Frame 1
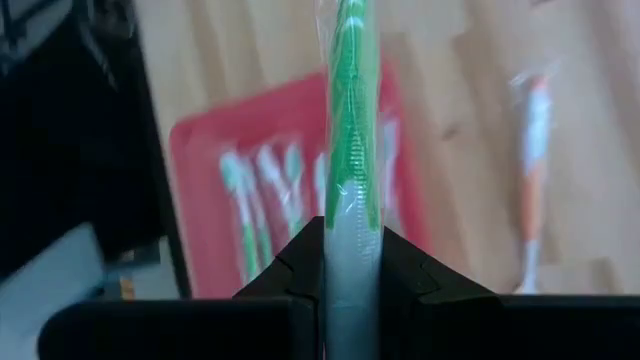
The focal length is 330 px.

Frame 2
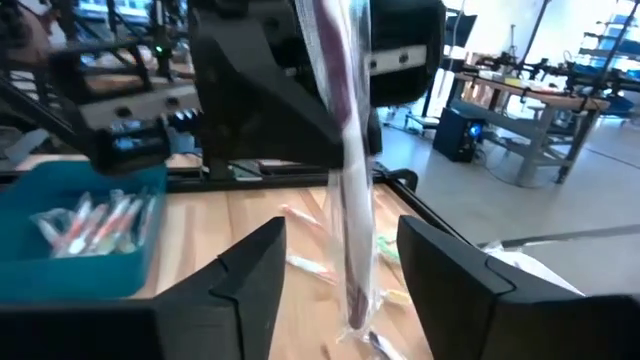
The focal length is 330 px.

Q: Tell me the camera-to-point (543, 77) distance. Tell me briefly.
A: Roughly 3.21 m from the viewpoint.
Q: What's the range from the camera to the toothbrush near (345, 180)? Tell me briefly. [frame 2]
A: 0.10 m from the camera.
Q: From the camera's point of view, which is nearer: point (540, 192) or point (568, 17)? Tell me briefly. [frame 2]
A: Point (540, 192) is the nearer one.
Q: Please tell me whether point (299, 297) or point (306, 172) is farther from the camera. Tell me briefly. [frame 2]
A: Farther: point (306, 172)
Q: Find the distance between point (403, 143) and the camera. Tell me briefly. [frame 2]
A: About 3.78 m.
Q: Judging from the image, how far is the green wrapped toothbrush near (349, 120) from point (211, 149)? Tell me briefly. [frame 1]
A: It comes to 0.24 m.
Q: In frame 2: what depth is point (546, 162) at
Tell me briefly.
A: That's 2.98 m.
